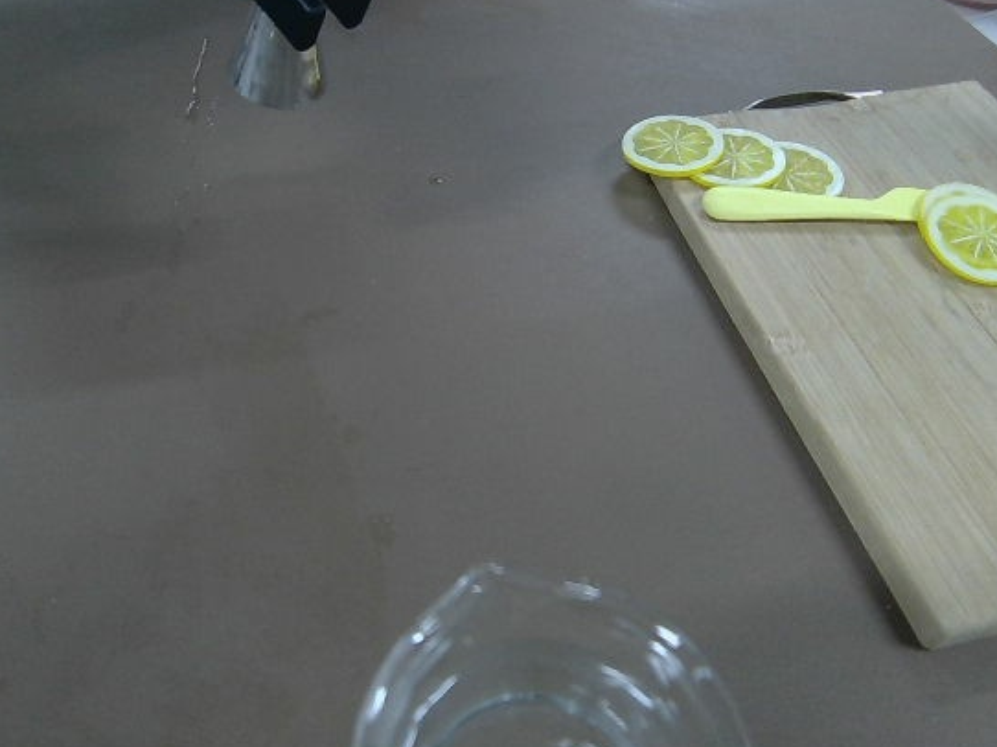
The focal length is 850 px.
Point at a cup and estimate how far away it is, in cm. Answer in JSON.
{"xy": [525, 672], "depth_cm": 32.2}
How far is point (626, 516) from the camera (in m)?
0.365
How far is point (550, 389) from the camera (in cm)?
41.1
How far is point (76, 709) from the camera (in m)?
0.311
